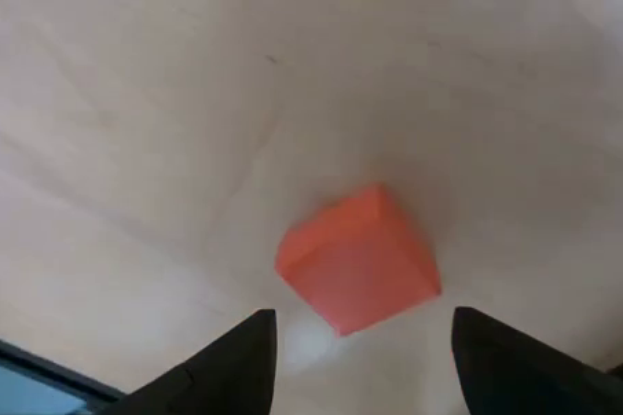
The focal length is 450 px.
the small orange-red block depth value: 10.5 cm.
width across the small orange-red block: 3.5 cm.
